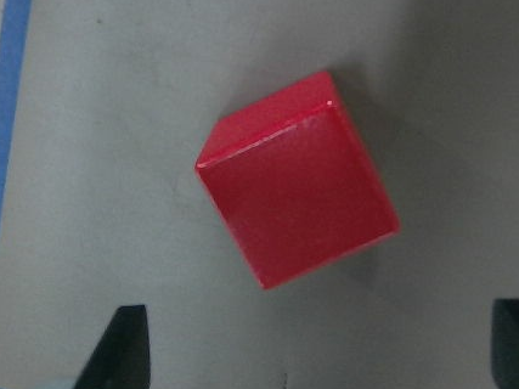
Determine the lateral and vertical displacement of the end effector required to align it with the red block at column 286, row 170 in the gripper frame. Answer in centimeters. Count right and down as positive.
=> -0.8, -3.8
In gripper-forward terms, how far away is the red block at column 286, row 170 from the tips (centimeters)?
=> 1.5
